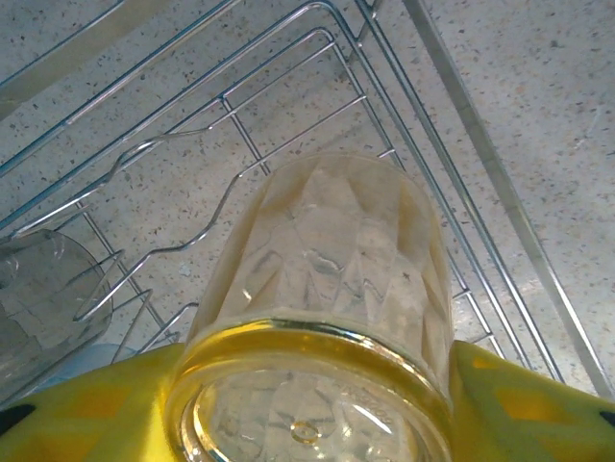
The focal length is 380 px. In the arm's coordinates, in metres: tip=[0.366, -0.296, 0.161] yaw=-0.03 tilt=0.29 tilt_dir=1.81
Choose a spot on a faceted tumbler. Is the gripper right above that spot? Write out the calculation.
Faceted tumbler: at (314, 360)
Going straight down, the gripper lands at: (312, 368)
Gap right in the image: about 0.003 m
Gap up in the image: about 0.018 m
Image right, in the arm's axes = (cos(yaw), sin(yaw)) = (cos(-0.03), sin(-0.03)) = (1.000, -0.030)
Image up, in the arm's axes = (-sin(yaw), cos(yaw)) = (0.030, 1.000)
Move = gap right * image right + gap up * image up = 0.003 * (1.000, -0.030) + 0.018 * (0.030, 1.000) = (0.004, 0.018) m
Target = tip + move = (0.366, -0.296) + (0.004, 0.018) = (0.370, -0.278) m
Length of the move = sqrt(0.004^2 + 0.018^2) = 0.018 m
Lined up (within 0.02 m)? 0.018 < 0.02, so yes
